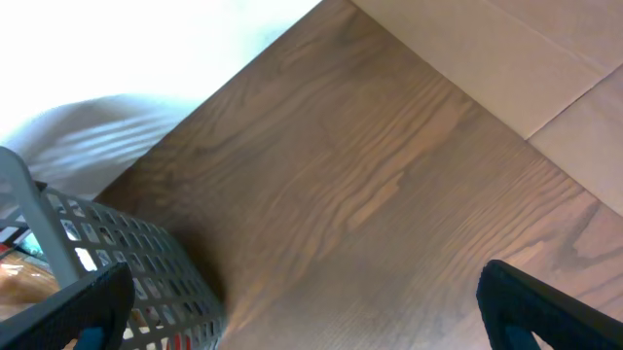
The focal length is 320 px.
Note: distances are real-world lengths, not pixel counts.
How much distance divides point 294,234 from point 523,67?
369 millimetres

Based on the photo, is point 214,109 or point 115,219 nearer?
point 115,219

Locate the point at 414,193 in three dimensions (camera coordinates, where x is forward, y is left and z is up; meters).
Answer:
(0.466, -0.156, -0.030)

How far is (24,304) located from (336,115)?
1.493 feet

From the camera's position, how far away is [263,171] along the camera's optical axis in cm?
52.5

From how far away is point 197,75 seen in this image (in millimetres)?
524

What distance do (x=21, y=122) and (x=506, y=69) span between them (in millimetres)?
605

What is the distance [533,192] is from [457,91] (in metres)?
0.18

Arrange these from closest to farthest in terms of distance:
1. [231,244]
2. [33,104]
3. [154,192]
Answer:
[33,104] < [231,244] < [154,192]

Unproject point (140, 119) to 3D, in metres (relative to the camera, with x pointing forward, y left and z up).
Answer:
(0.515, 0.276, 0.090)

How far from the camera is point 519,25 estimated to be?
32.7 cm

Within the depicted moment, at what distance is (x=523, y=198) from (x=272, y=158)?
37.4 cm

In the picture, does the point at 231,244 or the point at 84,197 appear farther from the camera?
the point at 84,197

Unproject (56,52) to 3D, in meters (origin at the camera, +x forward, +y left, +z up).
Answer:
(0.357, 0.288, 0.139)

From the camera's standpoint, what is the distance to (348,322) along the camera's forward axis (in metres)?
0.44

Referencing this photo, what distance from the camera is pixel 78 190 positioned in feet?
1.77

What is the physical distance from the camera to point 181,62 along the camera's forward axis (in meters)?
0.48

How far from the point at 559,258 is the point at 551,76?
0.23 m

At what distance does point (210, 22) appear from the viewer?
46.5 cm

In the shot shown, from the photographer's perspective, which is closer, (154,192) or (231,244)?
(231,244)

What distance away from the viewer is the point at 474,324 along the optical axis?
40.9 cm

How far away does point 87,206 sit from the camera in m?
0.36

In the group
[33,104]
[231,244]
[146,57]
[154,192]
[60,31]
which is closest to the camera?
[60,31]
